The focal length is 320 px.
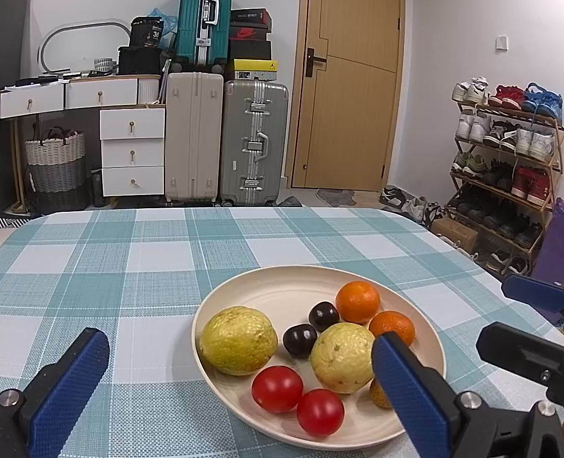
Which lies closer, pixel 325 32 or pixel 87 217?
pixel 87 217

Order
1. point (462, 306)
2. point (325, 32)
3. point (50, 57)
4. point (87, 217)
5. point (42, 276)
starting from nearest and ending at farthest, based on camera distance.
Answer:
point (42, 276) < point (462, 306) < point (87, 217) < point (50, 57) < point (325, 32)

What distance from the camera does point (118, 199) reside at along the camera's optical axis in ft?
6.024

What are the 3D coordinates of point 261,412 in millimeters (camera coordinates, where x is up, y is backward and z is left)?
(-135, -204, 11)

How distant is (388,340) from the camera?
0.327 feet

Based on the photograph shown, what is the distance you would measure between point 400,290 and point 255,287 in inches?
7.82

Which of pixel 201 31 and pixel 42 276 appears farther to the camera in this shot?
pixel 201 31

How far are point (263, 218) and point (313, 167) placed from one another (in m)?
2.175

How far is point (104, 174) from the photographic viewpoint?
1.709 metres

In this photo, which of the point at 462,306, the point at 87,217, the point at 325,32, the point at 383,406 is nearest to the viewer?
the point at 383,406

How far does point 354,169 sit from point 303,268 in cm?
257.8

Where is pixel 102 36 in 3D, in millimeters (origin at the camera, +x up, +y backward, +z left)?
(1386, -1636, 1197)

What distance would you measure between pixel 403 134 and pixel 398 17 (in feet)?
3.821

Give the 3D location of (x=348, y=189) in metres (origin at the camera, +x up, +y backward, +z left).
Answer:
(0.369, -2.862, -0.622)

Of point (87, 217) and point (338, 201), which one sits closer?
point (87, 217)

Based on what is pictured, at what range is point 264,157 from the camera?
6.164 feet

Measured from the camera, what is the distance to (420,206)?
7.712 ft

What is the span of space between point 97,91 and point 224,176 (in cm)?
95.4

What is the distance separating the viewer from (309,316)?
30.4 cm

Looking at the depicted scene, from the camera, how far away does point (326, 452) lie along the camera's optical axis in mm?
186

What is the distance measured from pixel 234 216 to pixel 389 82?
2630mm

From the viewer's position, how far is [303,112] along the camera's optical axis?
8.037 ft

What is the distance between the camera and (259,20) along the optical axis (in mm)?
1799
